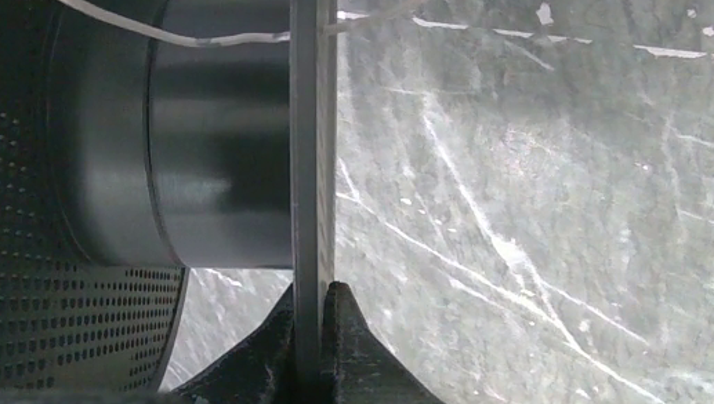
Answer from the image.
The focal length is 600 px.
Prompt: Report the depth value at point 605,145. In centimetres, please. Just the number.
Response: 25.9

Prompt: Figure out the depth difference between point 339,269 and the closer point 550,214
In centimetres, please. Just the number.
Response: 11.3

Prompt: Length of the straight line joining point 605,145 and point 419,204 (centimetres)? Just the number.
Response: 10.9

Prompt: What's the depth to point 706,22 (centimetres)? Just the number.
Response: 21.7

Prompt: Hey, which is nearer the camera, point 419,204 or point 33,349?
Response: point 33,349

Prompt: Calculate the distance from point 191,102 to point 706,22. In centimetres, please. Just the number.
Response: 18.7

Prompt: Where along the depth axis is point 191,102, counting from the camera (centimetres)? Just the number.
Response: 14.0

